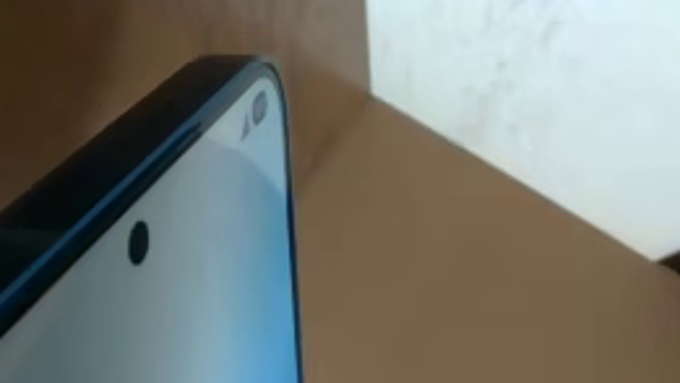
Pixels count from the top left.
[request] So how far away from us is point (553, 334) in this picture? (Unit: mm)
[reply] 884mm.
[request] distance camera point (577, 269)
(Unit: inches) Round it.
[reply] 35in.
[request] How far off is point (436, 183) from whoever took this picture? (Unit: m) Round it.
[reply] 0.94m.
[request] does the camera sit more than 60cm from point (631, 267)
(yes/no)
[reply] Yes.
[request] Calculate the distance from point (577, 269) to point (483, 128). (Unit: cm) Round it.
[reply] 18cm.
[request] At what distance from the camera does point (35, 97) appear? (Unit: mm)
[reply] 359mm.
